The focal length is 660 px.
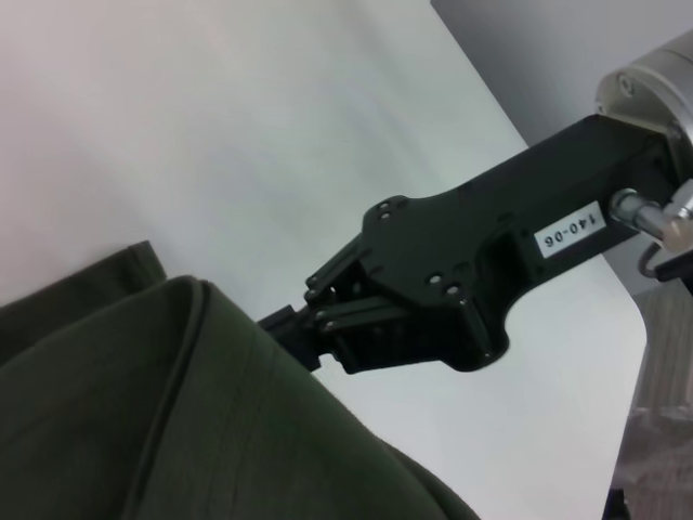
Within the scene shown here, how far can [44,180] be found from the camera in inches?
10.68

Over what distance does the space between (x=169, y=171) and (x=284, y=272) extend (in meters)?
0.075

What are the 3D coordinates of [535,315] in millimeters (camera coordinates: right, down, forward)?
(141, 37, 475)

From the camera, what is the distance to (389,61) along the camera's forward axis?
0.476 m

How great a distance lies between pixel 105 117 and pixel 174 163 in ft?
0.119

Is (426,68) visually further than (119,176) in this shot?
Yes

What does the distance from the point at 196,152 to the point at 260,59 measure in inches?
3.54

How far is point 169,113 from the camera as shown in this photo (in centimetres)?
32.7

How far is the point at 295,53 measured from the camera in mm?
409

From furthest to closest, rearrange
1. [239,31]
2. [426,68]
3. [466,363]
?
[426,68] → [239,31] → [466,363]

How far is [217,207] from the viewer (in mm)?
324

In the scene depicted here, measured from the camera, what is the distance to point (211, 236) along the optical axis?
1.033 ft

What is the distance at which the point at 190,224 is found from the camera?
309 mm

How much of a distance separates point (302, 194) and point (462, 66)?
249mm

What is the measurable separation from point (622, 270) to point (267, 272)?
0.412m

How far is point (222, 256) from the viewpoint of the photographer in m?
0.315

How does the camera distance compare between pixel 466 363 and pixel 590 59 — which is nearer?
pixel 466 363

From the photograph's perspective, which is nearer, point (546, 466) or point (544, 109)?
point (546, 466)

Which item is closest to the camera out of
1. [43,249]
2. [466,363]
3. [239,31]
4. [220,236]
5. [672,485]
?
[466,363]

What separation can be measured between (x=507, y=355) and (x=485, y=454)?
0.249 feet

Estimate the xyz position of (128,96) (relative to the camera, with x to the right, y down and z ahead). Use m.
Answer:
(-0.100, -0.079, 0.315)

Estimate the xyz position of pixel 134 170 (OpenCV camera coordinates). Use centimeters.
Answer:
(-9.3, -4.3, 30.1)

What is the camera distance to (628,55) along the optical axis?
529 millimetres
